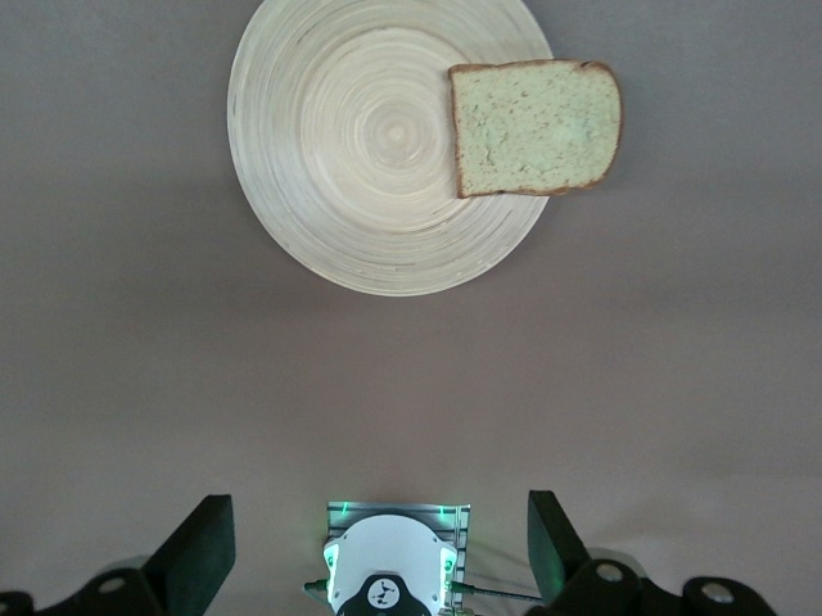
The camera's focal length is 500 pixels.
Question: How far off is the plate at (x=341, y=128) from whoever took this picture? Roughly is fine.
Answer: I'd say 47 centimetres.

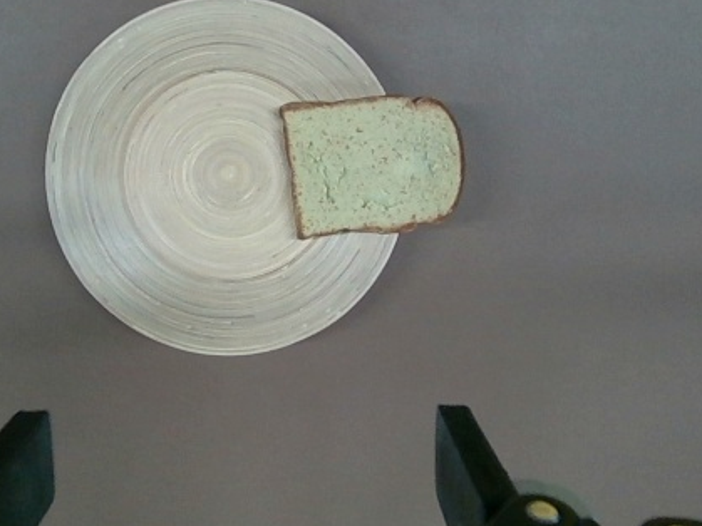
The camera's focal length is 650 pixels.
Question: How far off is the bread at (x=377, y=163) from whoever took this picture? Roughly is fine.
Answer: I'd say 52 centimetres.

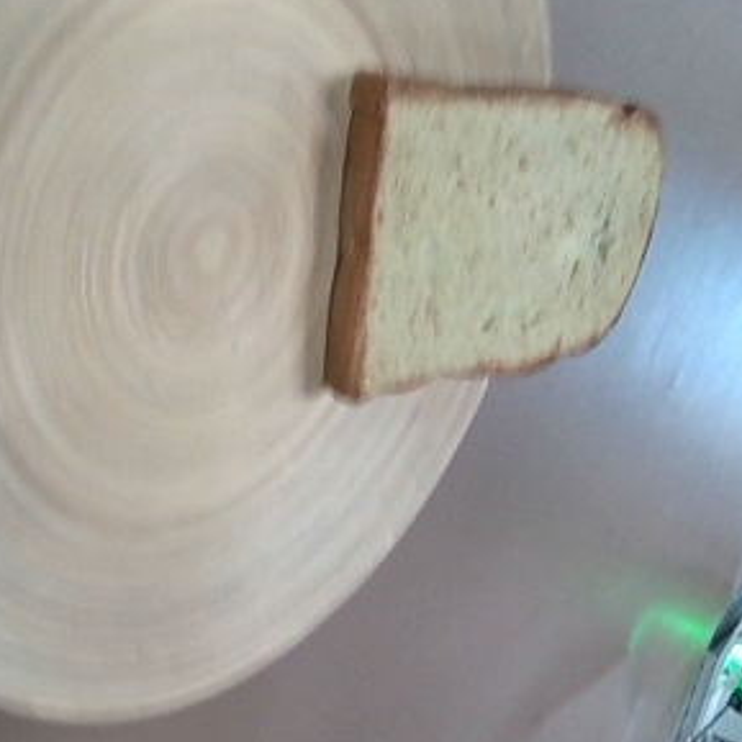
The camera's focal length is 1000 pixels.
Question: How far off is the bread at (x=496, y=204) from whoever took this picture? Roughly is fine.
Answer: I'd say 37 centimetres.

